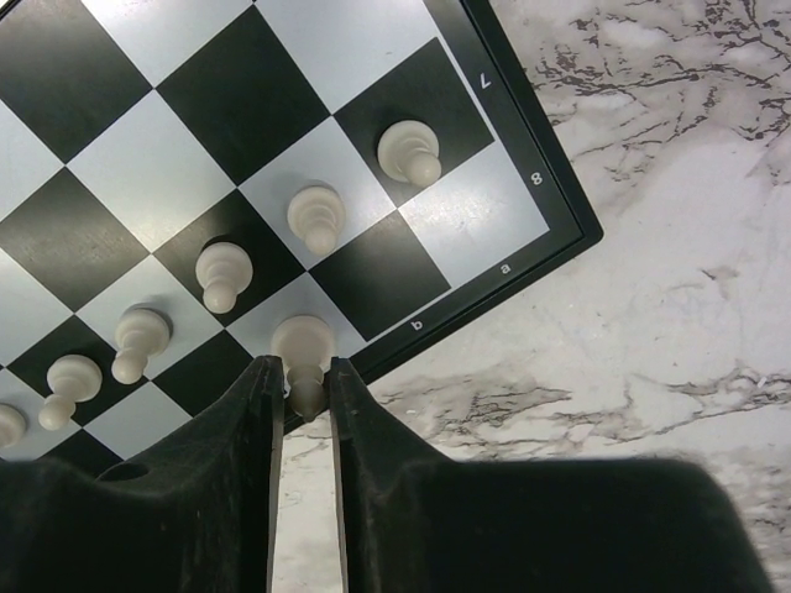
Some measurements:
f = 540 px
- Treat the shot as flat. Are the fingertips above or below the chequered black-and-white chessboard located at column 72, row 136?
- below
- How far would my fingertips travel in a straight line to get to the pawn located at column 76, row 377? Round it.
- approximately 3 inches
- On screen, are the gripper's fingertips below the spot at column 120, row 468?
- no
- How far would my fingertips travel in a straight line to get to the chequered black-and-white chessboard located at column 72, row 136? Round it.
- approximately 3 inches
